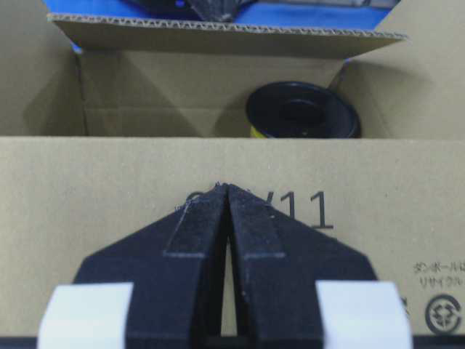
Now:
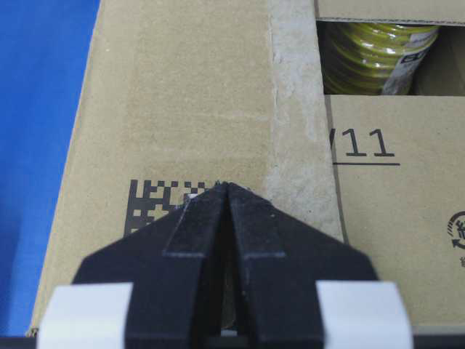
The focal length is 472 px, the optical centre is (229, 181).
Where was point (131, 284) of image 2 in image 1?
on the gripper
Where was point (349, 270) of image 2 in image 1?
on the gripper
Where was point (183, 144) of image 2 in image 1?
hidden
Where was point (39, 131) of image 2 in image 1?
out of view
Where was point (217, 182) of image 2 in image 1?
moved
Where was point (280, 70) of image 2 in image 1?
hidden
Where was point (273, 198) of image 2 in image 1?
hidden
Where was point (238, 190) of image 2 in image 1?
on the gripper
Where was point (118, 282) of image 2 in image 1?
on the gripper
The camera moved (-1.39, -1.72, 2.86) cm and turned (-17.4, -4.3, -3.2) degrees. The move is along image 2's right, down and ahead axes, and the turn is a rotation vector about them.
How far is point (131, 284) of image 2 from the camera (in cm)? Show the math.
In image 1: it moves with the camera, so can't triangulate
Estimated depth ≈ 8.5 cm
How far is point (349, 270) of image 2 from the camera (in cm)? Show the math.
In image 1: it moves with the camera, so can't triangulate
Estimated depth ≈ 8.9 cm
